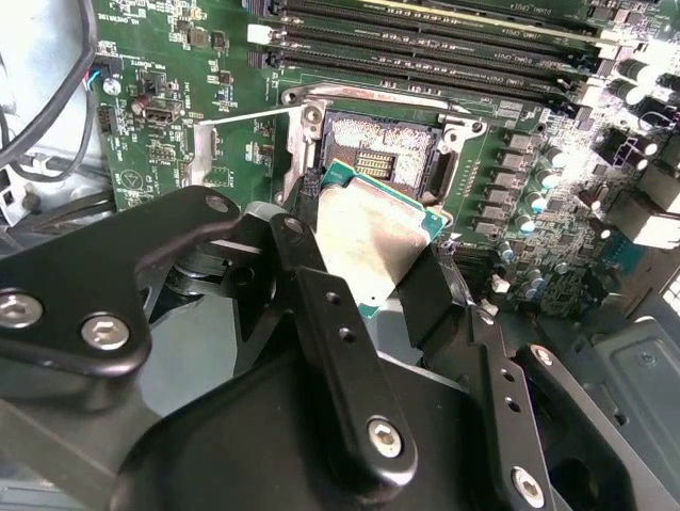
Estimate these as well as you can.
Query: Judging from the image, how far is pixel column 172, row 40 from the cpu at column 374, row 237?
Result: around 13.6 centimeters
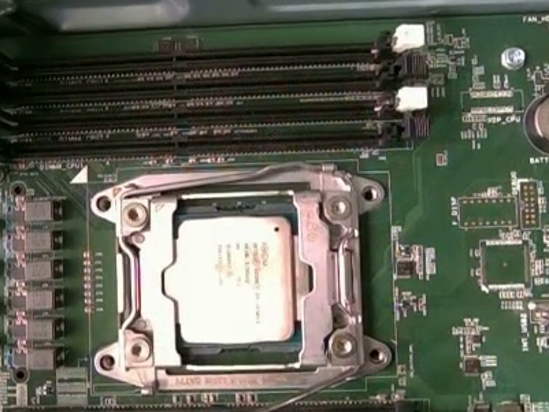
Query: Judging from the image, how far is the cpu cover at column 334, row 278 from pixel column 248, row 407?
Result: around 5.3 centimeters
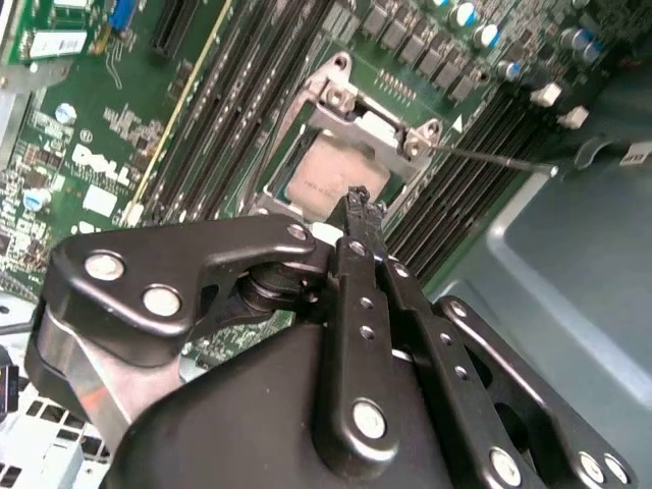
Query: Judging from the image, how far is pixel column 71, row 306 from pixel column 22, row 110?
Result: around 15.3 centimeters
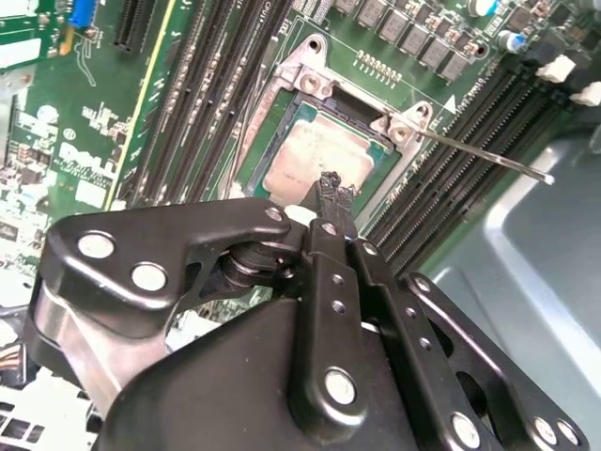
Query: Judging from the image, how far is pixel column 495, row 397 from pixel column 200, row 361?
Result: around 7.8 centimeters
